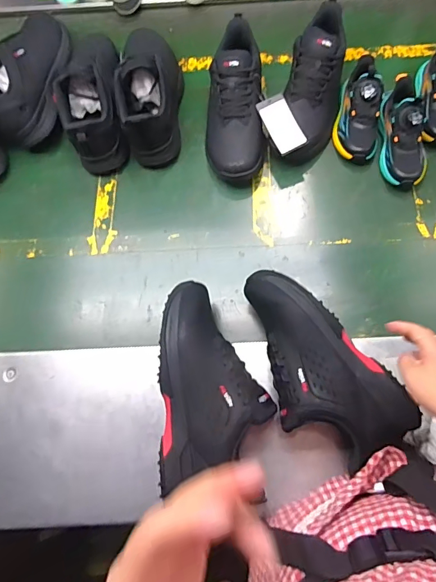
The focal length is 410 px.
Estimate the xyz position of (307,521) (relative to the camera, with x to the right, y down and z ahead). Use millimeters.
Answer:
(104, 256, 490)

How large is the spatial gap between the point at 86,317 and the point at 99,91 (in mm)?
404

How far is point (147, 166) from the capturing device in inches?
31.60

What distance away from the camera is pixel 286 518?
53.0 centimetres

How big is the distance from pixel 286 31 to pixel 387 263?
2.062ft

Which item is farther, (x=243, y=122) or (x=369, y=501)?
(x=243, y=122)

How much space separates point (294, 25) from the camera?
89.7cm

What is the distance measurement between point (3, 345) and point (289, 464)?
517 millimetres

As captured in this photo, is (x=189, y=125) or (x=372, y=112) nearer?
(x=372, y=112)

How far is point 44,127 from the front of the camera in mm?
799

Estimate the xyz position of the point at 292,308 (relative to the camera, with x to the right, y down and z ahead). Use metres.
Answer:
(0.106, 0.022, 0.573)

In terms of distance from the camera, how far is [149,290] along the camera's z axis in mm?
740

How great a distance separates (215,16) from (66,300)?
714 mm

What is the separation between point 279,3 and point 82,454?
99.3cm

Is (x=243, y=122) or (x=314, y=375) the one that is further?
(x=243, y=122)

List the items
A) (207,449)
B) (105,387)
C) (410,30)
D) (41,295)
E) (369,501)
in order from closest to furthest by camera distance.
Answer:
(369,501) < (207,449) < (105,387) < (41,295) < (410,30)

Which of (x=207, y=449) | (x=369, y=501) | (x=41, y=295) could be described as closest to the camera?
(x=369, y=501)

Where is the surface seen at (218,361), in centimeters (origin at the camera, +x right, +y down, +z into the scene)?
(0.4, 9.3, 57.6)

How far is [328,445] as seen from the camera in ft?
2.044

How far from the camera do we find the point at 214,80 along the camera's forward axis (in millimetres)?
710

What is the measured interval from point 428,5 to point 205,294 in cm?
92.0

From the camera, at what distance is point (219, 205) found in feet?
2.506

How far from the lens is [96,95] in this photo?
2.460 ft
